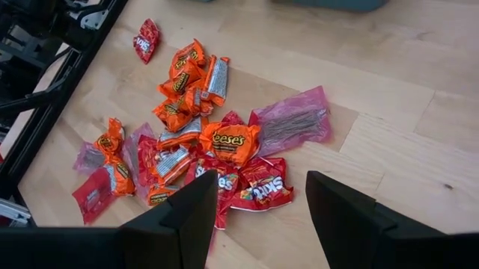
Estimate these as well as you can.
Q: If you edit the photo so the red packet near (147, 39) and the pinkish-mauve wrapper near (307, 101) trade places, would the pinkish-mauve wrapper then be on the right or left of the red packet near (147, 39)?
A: left
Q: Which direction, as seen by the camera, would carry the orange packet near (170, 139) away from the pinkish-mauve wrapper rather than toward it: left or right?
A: left
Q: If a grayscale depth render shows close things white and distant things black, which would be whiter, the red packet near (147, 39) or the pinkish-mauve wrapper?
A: the pinkish-mauve wrapper
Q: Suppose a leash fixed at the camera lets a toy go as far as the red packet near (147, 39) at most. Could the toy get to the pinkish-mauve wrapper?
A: yes
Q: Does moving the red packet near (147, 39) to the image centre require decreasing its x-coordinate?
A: no
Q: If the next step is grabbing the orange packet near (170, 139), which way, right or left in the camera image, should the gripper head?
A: left
